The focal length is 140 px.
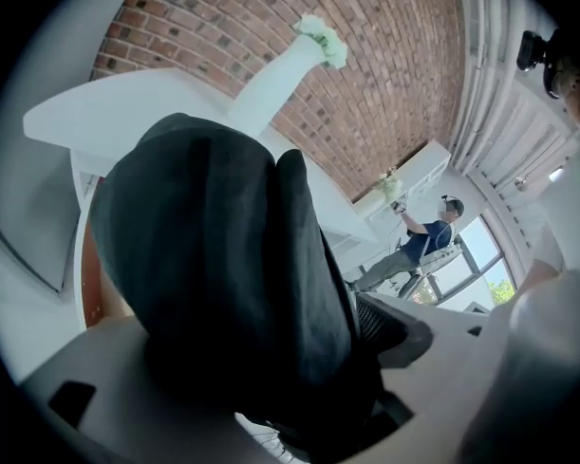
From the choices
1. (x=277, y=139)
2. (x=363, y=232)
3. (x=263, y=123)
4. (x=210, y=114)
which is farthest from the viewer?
(x=363, y=232)

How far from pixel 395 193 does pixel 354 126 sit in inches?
19.81

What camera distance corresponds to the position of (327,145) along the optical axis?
83.3 centimetres

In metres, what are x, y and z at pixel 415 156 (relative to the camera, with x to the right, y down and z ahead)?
(1.338, -0.808, 1.108)

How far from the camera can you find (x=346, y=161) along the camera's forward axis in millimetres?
1020

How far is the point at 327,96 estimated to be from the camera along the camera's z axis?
542 millimetres

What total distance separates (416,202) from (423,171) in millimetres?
982

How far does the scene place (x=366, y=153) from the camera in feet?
3.27

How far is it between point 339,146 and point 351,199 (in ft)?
2.83

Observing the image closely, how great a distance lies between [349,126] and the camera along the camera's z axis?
2.428 feet

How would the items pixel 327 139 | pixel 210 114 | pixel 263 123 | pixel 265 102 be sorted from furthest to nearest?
pixel 327 139 > pixel 263 123 > pixel 265 102 > pixel 210 114

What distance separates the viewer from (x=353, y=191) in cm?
145.0

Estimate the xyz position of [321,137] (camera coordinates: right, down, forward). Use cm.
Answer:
(18.7, -57.9, 76.1)

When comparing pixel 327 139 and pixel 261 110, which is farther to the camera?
pixel 327 139

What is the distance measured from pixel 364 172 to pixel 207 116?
137.9 centimetres

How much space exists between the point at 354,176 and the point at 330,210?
108.2 centimetres

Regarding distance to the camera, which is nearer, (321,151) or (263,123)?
(263,123)

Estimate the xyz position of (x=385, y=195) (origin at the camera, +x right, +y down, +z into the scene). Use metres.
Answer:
(0.576, -0.215, 0.747)

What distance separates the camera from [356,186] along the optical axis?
4.544ft

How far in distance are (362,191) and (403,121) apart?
85.0 cm

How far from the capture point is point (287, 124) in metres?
0.63

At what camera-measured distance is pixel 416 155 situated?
3.608 feet

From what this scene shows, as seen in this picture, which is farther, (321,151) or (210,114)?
(321,151)
